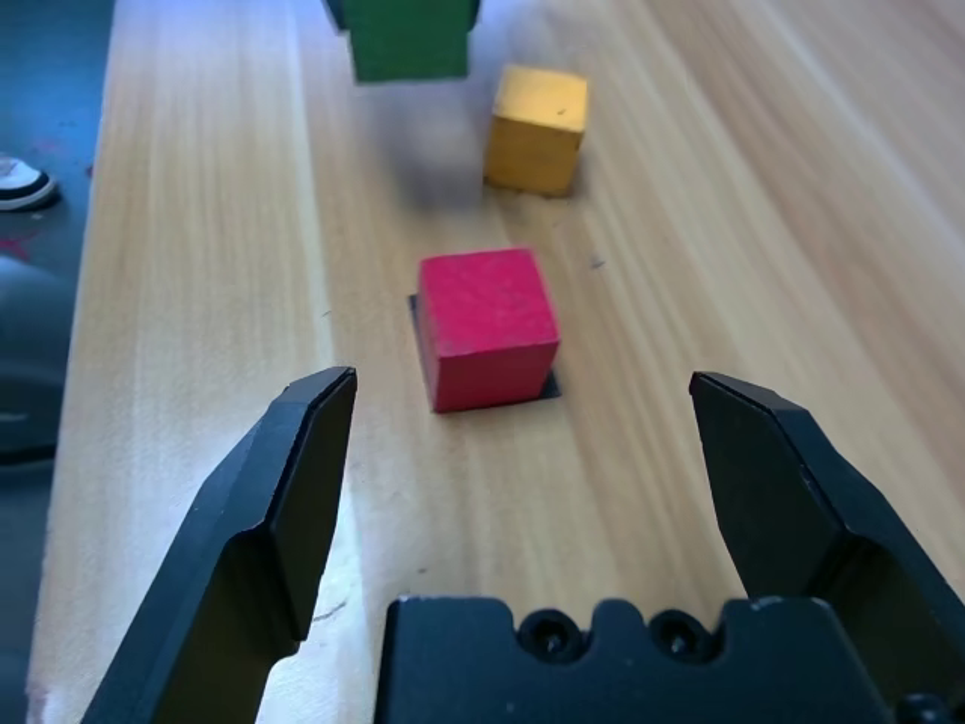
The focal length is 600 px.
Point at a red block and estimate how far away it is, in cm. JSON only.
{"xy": [487, 323], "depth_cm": 19.0}
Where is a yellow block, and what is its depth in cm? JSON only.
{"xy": [540, 104], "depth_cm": 25.5}
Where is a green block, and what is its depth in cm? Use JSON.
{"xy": [403, 38], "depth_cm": 19.5}
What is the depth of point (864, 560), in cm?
7.9
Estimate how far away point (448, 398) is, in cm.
20.6
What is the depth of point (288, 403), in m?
0.100
